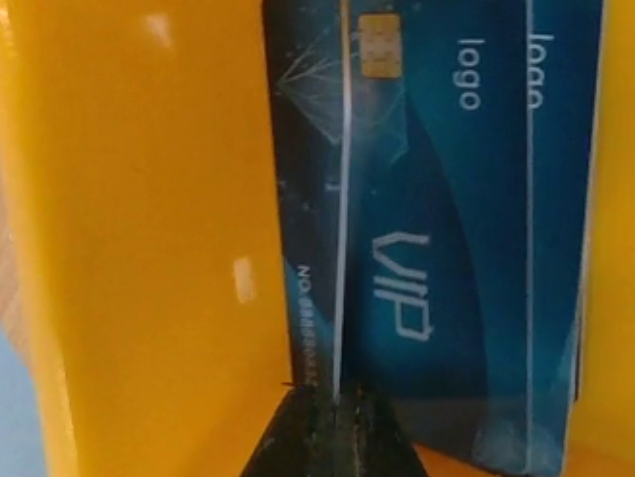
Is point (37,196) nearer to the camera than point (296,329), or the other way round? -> Point (37,196).
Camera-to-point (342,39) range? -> 4.7 inches.
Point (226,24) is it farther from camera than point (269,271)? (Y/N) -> N.
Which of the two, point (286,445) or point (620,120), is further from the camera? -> Point (620,120).
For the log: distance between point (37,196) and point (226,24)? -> 1.6 inches.
